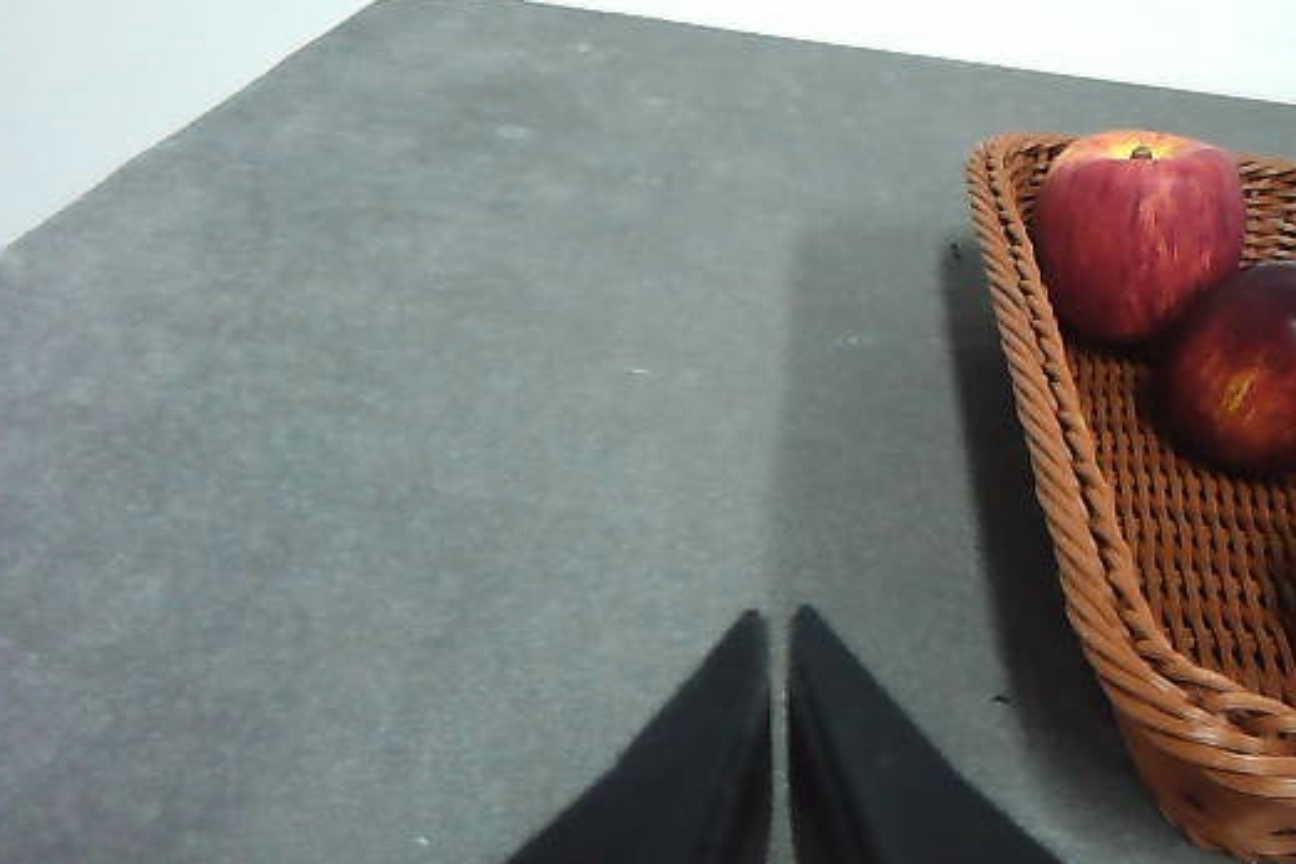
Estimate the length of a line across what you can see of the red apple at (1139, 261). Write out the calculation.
True size ≈ 7.1 cm
Edges: (1139, 132), (1139, 338)
Apparent size = 338 - 132 = 206 px
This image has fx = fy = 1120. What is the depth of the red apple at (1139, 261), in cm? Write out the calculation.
Distance from the camera = focal length × true size / apparent size = 1120 × 7.1 / 206 = 38.6 cm
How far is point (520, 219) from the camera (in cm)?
45.3
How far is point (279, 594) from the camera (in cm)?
27.1
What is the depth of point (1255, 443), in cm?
32.3
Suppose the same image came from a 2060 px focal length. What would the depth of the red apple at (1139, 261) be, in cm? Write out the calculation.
Distance from the camera = focal length × true size / apparent size = 2060 × 7.1 / 206 = 71.0 cm
